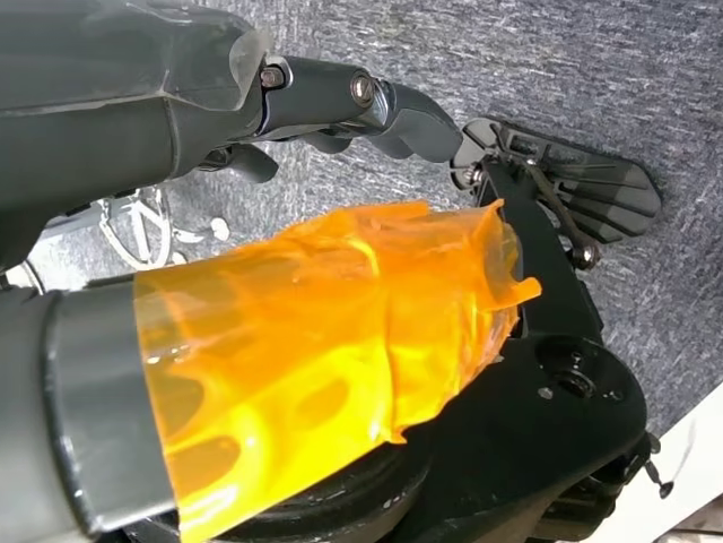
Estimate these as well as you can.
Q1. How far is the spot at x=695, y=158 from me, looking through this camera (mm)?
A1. Its depth is about 508 mm.

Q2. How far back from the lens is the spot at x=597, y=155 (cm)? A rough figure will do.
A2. Somewhere near 54 cm.

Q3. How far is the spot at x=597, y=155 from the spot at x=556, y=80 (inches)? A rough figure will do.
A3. It comes to 4 in.

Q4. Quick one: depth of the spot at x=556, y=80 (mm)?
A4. 549 mm, roughly.

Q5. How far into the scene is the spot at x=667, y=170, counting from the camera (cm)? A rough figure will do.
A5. Roughly 53 cm.

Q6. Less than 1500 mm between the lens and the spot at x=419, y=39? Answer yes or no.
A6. yes

